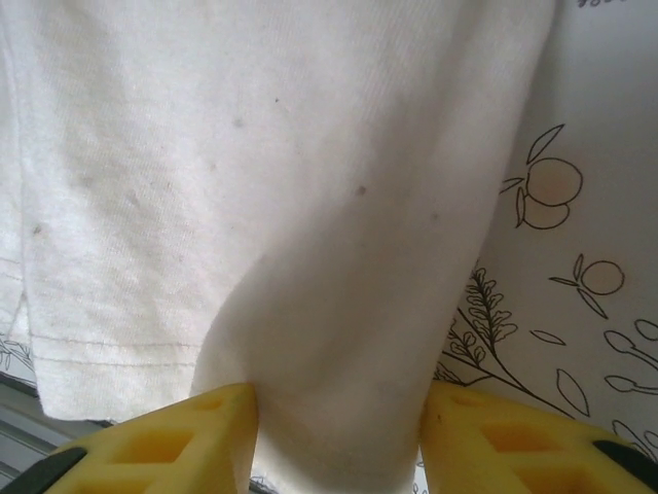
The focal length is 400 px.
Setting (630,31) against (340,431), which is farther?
(340,431)

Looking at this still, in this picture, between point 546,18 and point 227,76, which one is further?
point 227,76

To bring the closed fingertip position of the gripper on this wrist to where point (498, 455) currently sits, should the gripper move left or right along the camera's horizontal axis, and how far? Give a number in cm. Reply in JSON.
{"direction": "right", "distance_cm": 2.4}

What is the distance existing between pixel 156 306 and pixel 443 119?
0.084 m

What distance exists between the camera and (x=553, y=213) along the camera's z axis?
7.5 centimetres

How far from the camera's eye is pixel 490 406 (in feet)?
0.248

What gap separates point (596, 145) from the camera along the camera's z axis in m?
0.069

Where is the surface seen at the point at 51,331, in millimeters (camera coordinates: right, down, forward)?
(-77, 23, 110)

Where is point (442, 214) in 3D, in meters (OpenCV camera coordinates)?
(0.021, -0.006, 0.077)

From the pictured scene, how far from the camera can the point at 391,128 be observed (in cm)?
7.5

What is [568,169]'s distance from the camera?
7.2 cm

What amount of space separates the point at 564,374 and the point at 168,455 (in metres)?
0.079

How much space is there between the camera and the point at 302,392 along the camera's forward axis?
0.294ft

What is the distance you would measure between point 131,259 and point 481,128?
0.289 ft

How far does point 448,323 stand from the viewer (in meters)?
0.085

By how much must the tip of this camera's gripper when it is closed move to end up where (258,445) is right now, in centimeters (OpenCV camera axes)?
(-1.9, 1.3, 0.4)

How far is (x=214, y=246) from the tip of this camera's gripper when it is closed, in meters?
0.047

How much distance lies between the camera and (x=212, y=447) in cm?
6.3

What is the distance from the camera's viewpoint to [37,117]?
9.7cm

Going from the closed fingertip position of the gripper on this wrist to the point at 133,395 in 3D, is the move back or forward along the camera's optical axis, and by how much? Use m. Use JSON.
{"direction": "forward", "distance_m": 0.019}

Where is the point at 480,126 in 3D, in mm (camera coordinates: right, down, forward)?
(27, -21, 71)

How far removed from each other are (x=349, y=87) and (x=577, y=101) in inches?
1.57
